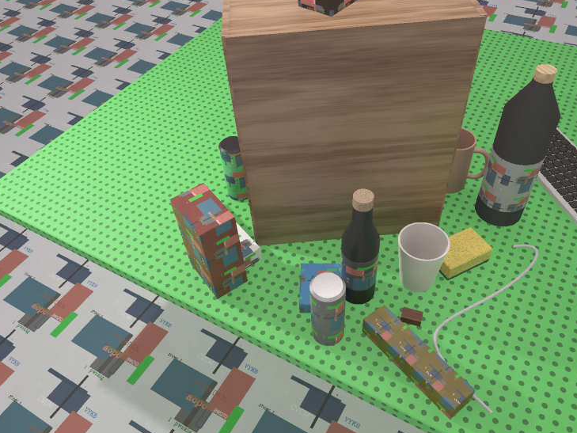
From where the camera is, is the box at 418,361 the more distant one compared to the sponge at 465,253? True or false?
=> false
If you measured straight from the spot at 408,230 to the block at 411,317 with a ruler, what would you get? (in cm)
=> 14.2
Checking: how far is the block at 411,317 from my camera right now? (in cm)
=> 82.8
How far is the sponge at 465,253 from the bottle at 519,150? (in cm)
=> 19.7
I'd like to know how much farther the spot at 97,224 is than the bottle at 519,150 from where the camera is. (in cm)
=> 20.2
